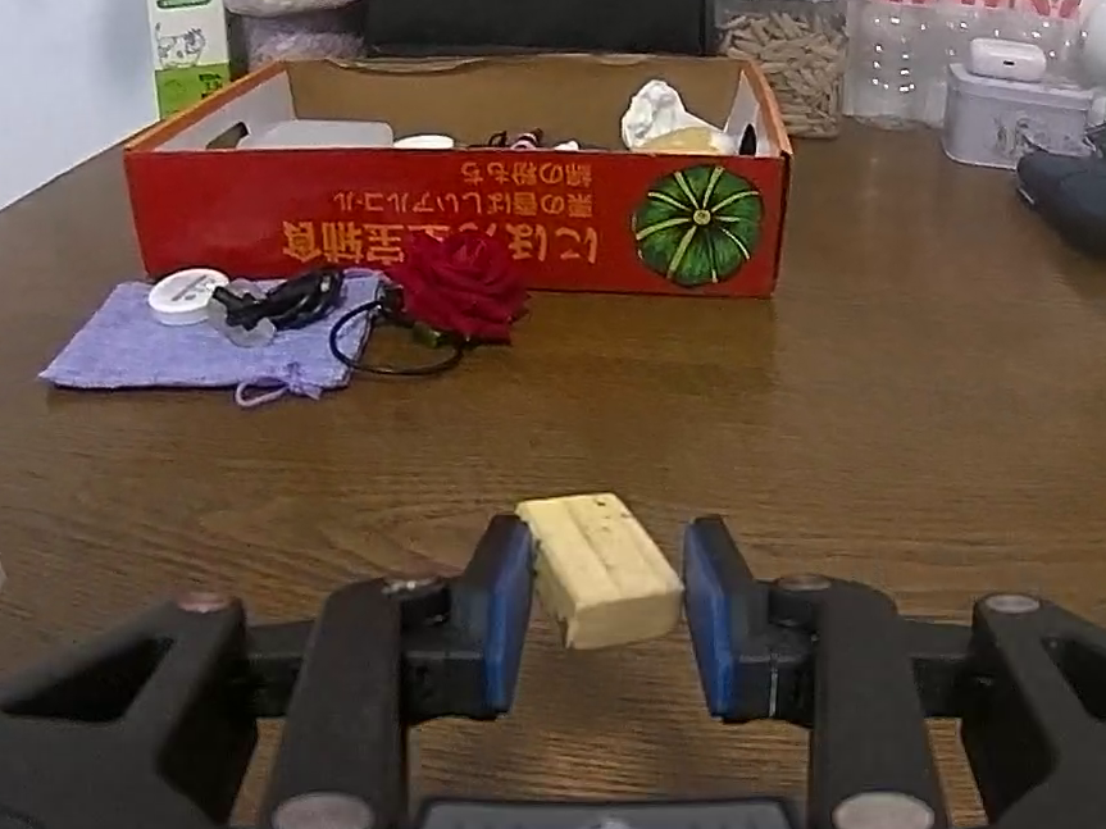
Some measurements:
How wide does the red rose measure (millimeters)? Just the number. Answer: 57
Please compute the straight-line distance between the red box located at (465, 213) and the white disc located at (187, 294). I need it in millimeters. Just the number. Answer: 135
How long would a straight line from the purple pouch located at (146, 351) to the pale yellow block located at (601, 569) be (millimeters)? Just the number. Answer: 316
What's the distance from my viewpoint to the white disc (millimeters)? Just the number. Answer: 410
